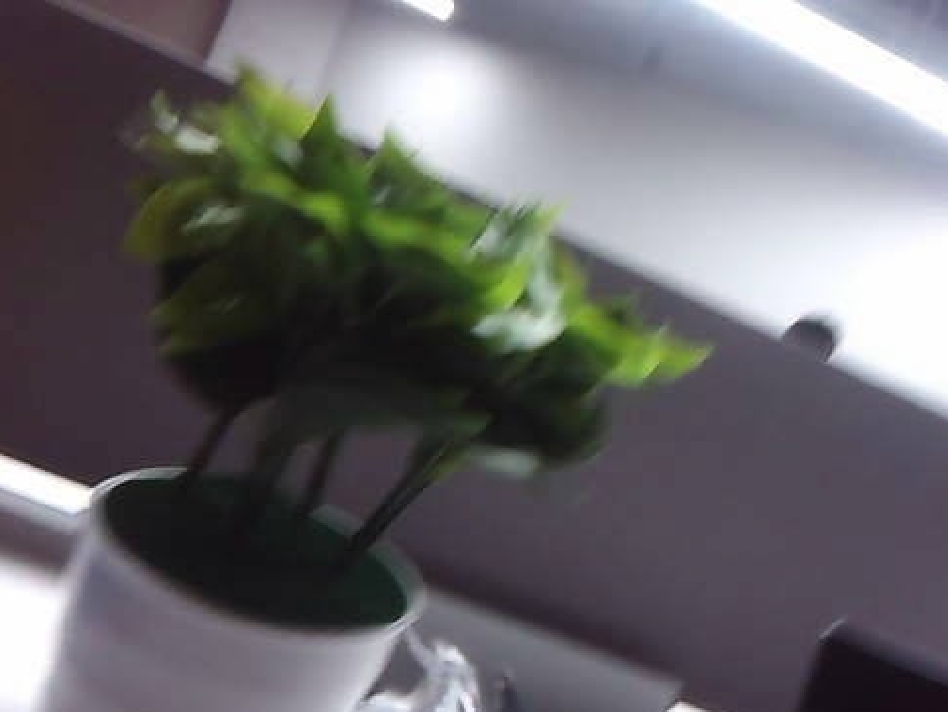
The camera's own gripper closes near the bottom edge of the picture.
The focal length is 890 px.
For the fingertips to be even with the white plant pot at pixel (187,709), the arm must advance 18.0 cm.
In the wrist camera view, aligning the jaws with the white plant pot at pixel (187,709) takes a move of 14.4 cm to the left and 22.3 cm down.
